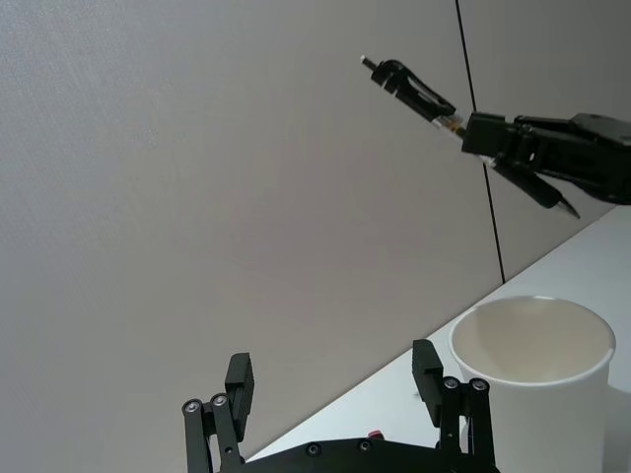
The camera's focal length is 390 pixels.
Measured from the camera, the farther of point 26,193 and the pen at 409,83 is point 26,193.
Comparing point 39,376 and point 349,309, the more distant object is point 349,309.
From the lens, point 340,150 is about 35.6 cm away.
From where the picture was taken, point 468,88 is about 42.3 cm away.
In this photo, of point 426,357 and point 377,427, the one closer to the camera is point 426,357.
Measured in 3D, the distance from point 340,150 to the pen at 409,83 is 19.7 cm.
